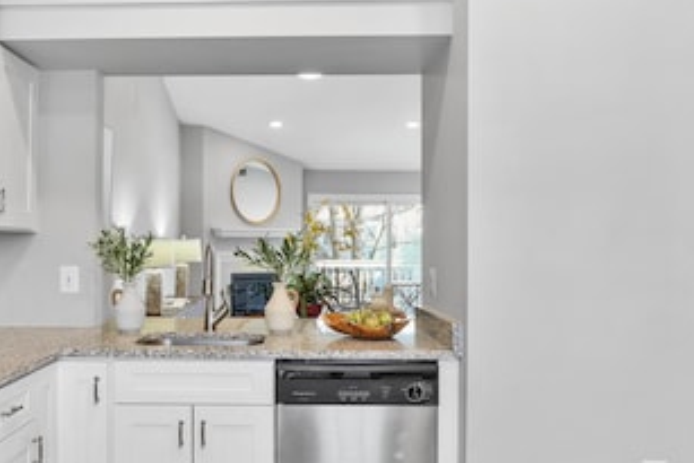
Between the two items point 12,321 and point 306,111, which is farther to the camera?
point 306,111

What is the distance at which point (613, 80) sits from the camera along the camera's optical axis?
2.66 m

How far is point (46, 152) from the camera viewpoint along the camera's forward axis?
132 inches

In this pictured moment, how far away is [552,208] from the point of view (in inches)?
104

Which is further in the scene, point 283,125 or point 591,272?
point 283,125

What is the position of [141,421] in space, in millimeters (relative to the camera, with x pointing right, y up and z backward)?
(-724, -668, -2761)

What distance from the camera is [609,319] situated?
2658 mm

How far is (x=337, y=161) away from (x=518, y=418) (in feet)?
27.2

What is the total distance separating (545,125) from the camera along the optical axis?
8.69ft

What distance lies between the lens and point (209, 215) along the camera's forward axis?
9544 millimetres

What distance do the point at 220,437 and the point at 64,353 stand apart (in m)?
0.62

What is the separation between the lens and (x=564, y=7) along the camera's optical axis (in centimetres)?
266

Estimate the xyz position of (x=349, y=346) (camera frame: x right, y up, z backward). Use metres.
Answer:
(0.00, -0.41, -2.87)

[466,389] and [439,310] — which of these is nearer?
[466,389]

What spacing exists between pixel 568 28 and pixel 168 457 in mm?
1962

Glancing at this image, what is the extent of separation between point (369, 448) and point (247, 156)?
25.4 feet

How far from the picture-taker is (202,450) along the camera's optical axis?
108 inches

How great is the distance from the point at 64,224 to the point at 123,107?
267 cm

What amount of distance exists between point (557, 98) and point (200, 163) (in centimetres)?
717

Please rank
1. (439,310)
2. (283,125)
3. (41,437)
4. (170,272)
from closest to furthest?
(41,437) < (439,310) < (170,272) < (283,125)

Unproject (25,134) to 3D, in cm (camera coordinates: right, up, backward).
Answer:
(-130, 39, -318)

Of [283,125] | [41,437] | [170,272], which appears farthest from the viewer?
[283,125]

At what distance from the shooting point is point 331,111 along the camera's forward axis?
8.04 m
